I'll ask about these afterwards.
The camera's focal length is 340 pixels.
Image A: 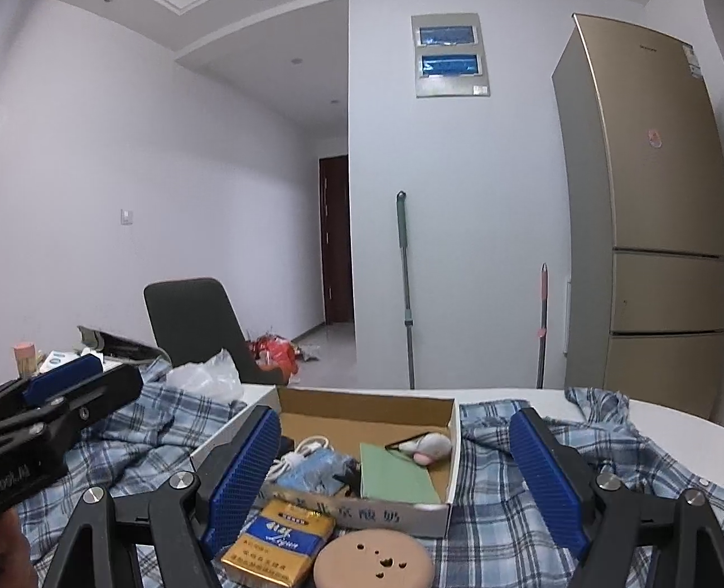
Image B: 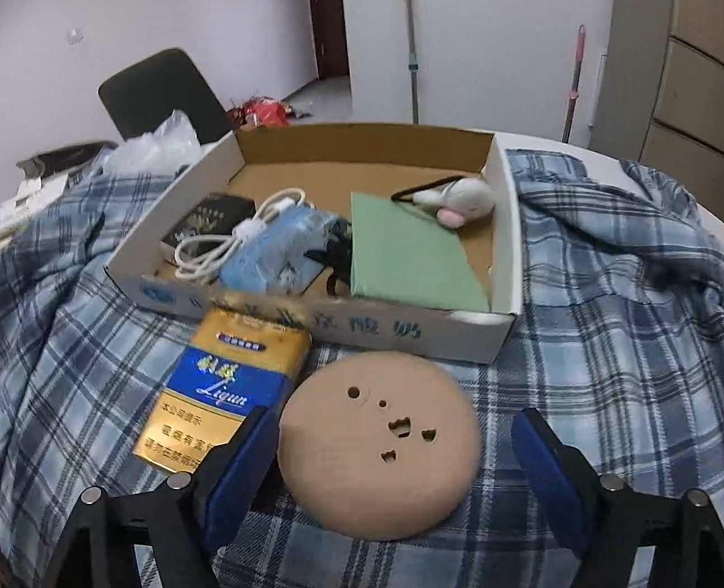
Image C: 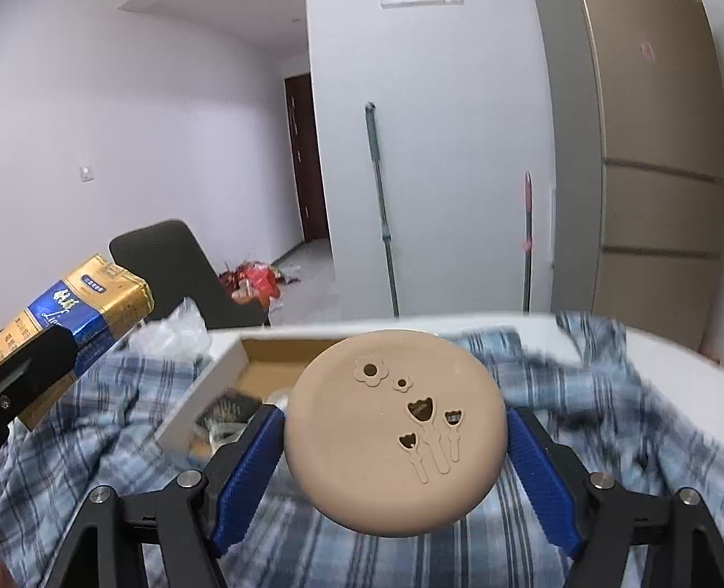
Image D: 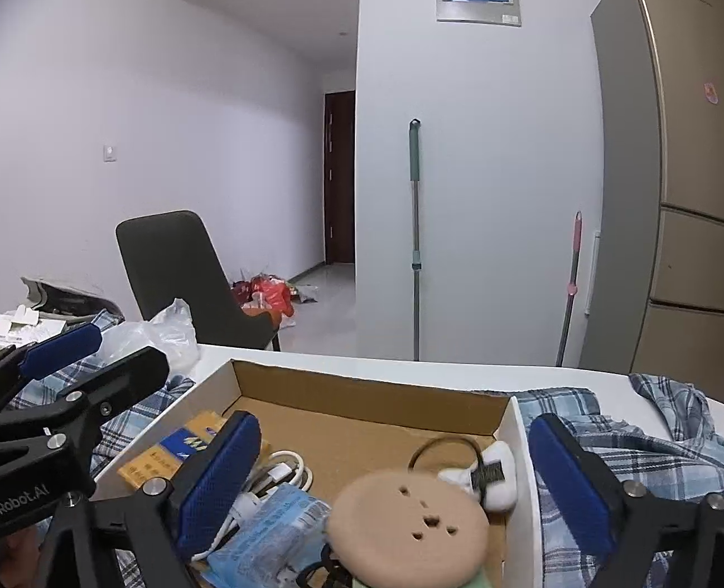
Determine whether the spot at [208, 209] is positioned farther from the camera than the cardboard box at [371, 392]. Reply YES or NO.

YES

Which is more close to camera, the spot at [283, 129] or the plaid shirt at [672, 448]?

Comparing the spot at [283, 129] and the plaid shirt at [672, 448], the smaller distance from the camera belongs to the plaid shirt at [672, 448].

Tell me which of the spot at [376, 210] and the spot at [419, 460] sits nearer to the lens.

Comparing the spot at [376, 210] with the spot at [419, 460], the nearer to the camera is the spot at [419, 460].

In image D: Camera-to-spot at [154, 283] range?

From where the picture was taken, the spot at [154, 283] is about 844 mm away.

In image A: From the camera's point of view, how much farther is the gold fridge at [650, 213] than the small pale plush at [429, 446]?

Relative to the small pale plush at [429, 446], the gold fridge at [650, 213] is further back by 415 mm.

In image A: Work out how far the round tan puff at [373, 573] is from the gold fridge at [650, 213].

The estimated distance from the gold fridge at [650, 213] to the round tan puff at [373, 573] is 1080 mm.

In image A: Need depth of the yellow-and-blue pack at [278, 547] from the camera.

The depth at the yellow-and-blue pack at [278, 547] is 186 mm.

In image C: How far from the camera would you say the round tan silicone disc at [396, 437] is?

The distance from the camera to the round tan silicone disc at [396, 437] is 104 mm.

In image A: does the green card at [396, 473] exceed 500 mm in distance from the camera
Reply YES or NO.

NO

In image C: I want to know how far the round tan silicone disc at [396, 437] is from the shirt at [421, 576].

The segment joining the round tan silicone disc at [396, 437] and the shirt at [421, 576] has a length of 142 mm.

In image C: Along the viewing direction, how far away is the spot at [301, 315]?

The distance from the camera to the spot at [301, 315] is 2384 mm.

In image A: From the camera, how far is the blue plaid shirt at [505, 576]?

From the lens, the blue plaid shirt at [505, 576] is about 161 mm away.

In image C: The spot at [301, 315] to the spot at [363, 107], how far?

Measured in 3D, the distance from the spot at [301, 315] to the spot at [363, 107] is 1523 mm.

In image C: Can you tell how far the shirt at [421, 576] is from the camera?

Along the camera's viewing axis, the shirt at [421, 576] is 158 mm out.

